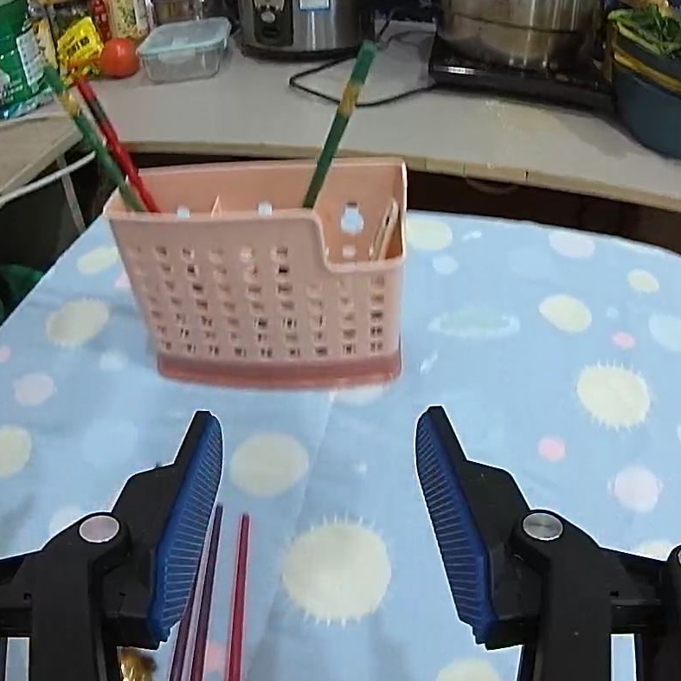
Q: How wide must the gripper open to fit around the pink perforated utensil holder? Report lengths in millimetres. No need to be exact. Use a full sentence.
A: The width across the pink perforated utensil holder works out to 180 mm.
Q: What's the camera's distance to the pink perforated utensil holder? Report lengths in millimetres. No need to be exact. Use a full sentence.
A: Relative to the camera, the pink perforated utensil holder sits at a depth of 337 mm.
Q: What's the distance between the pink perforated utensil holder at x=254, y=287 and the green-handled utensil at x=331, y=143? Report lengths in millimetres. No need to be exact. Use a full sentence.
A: Taking depth into account, the pink perforated utensil holder at x=254, y=287 and the green-handled utensil at x=331, y=143 are 110 mm apart.
